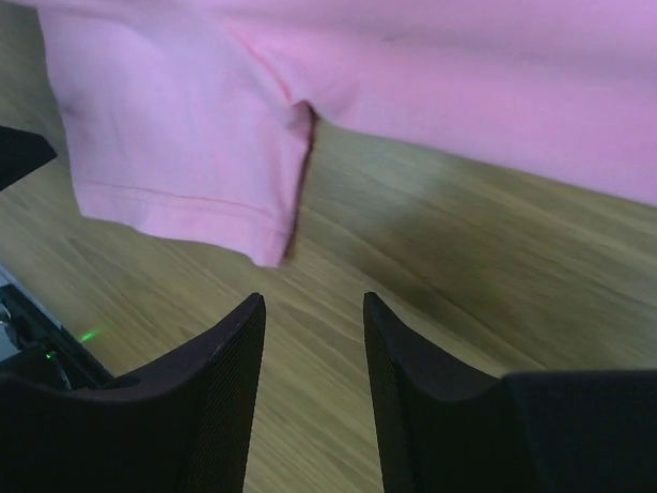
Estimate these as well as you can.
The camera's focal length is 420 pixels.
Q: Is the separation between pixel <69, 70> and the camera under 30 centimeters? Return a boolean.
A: true
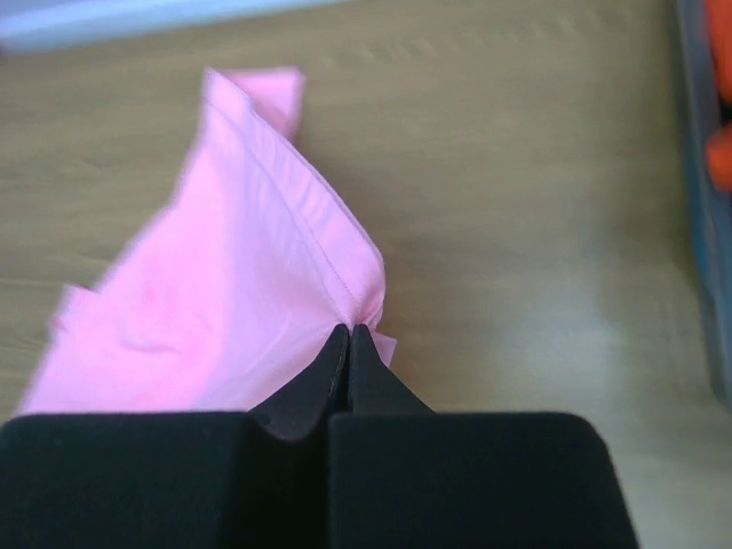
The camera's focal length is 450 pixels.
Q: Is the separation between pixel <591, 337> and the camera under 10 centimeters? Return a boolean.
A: false
